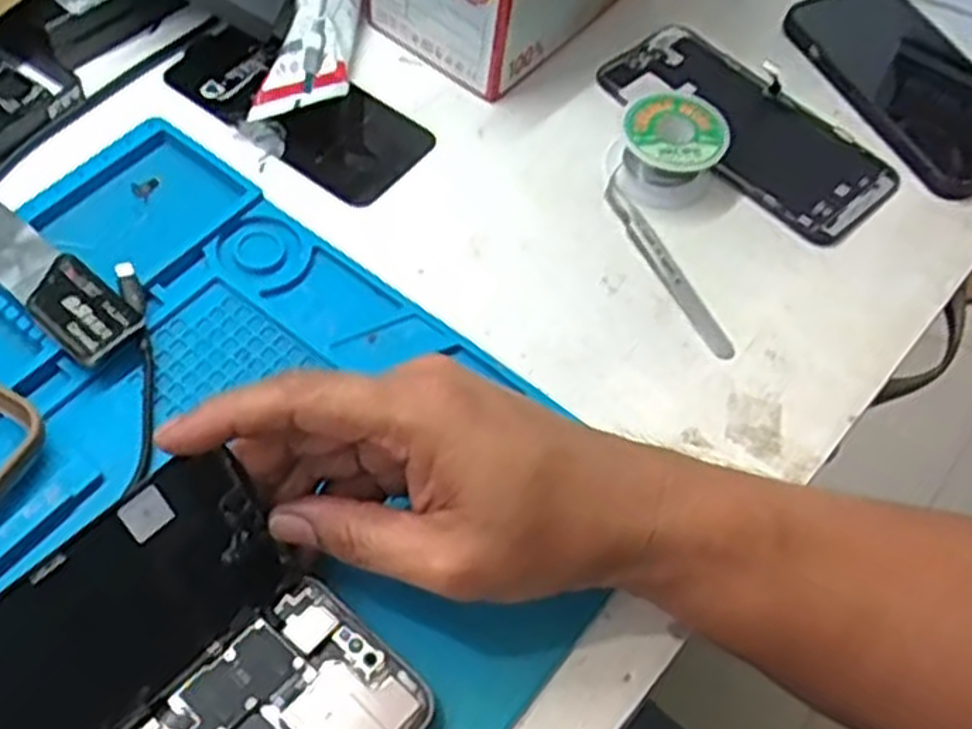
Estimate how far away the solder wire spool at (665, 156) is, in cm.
49.1
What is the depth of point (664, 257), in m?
0.468
